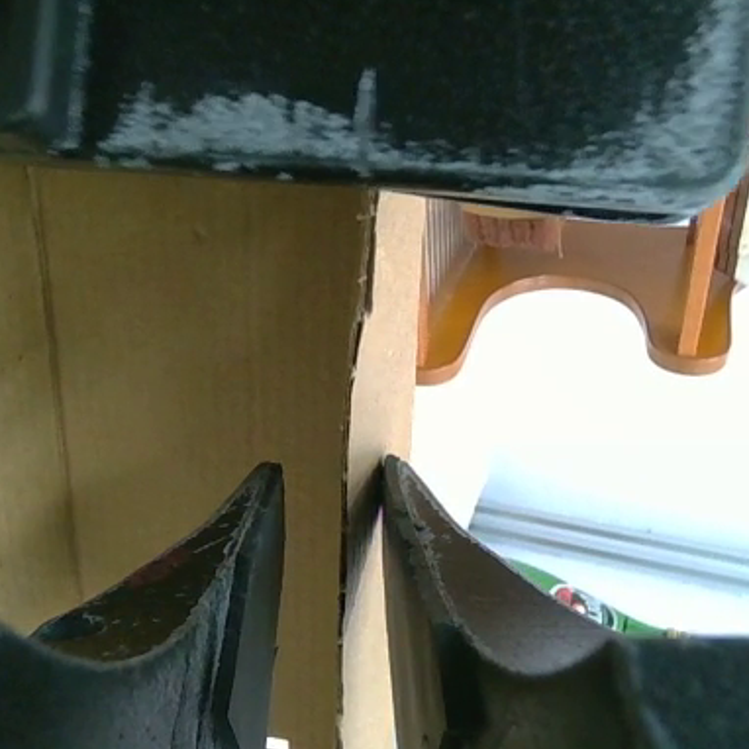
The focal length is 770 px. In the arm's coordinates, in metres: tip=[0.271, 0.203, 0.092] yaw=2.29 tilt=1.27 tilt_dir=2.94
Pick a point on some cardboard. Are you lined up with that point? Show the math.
Cardboard: pixel (6, 379)
Spot straight below the gripper: (16, 425)
Gap right in the picture ≈ -0.002 m
Gap up in the picture ≈ 0.011 m
Picture right, in the arm's axes = (cos(yaw), sin(yaw)) = (cos(2.29), sin(2.29)) = (-0.659, 0.752)
Picture up, in the arm's axes = (-sin(yaw), cos(yaw)) = (-0.752, -0.659)
Move = gap right × picture right + gap up × picture up = -0.002 × (-0.659, 0.752) + 0.011 × (-0.752, -0.659) = (-0.007, -0.009) m
Goal = tip + move = (0.271, 0.203) + (-0.007, -0.009) = (0.264, 0.194) m
Distance to move = √((-0.007)² + (-0.009)²) = 0.011 m
Lined up (within 0.02 m)? 0.011 < 0.02, so yes
